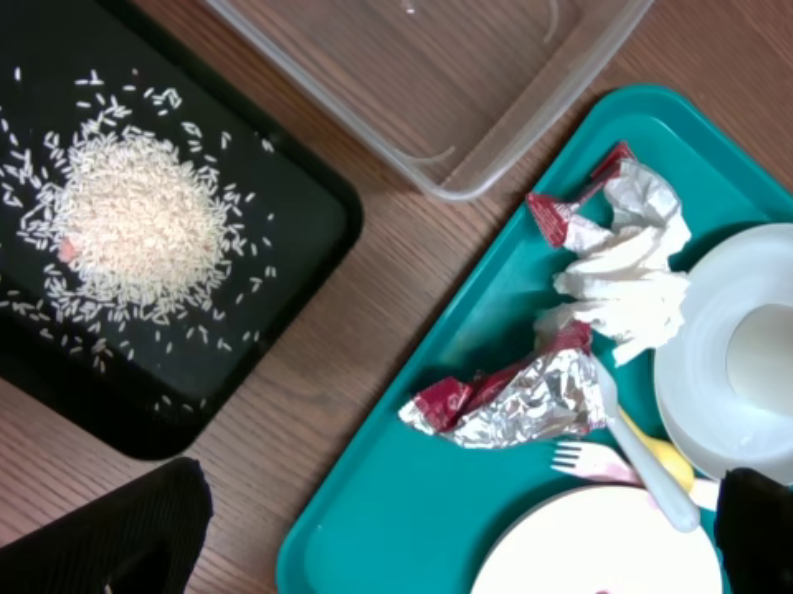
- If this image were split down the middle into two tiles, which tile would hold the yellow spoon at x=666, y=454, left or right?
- Right
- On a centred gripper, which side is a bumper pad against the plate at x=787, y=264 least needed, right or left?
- Left
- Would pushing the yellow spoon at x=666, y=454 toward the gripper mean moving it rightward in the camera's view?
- No
